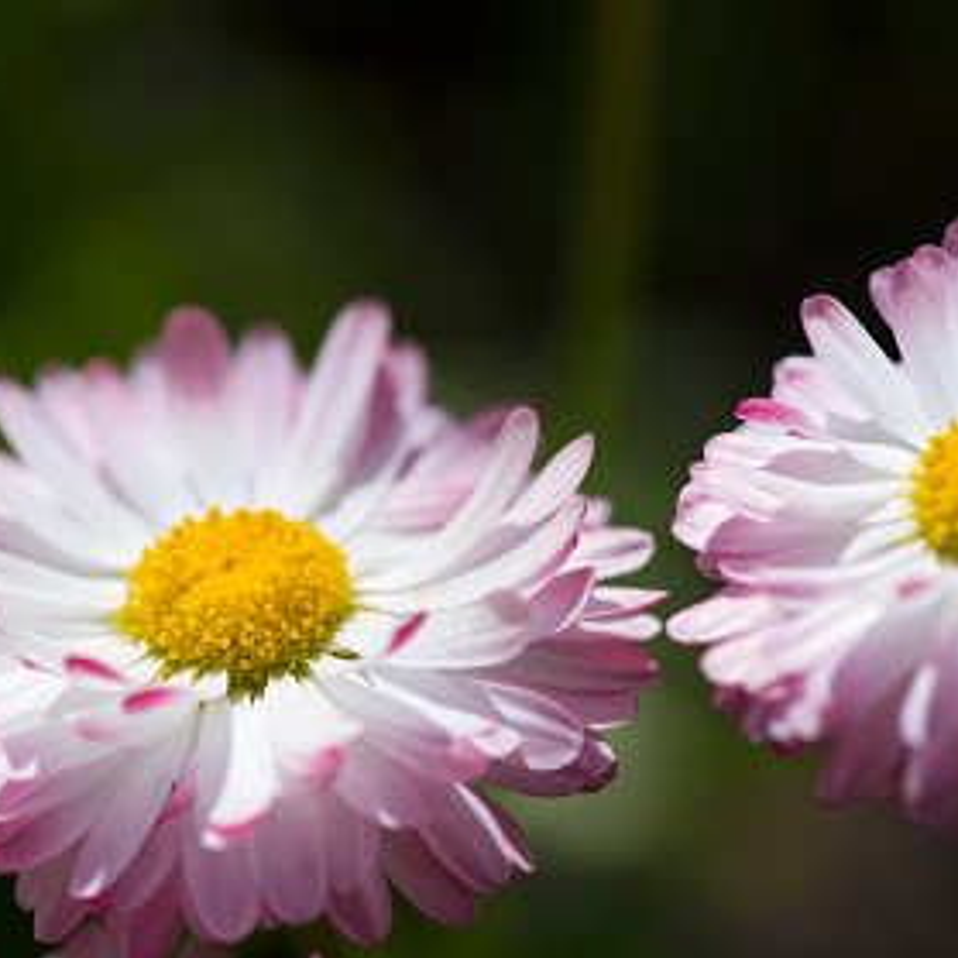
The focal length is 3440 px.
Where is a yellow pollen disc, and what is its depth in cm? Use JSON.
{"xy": [238, 599], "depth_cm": 16.9}
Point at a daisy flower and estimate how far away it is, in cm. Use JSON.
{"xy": [245, 640], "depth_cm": 17.0}
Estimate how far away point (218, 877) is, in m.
0.154
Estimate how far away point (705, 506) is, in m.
0.159
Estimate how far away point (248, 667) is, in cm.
17.0
